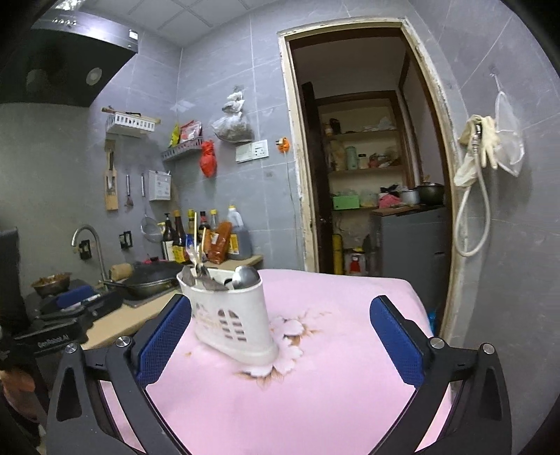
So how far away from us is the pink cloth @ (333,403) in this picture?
18.7 centimeters
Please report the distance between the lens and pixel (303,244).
96.9 centimeters
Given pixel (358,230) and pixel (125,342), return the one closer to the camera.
pixel (125,342)
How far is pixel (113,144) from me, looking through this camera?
75.9 centimeters
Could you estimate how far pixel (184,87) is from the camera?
108.2 centimeters
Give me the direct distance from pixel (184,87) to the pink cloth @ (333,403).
161.7 centimeters
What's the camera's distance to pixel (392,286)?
48.1 centimeters
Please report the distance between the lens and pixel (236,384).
23.5 centimeters
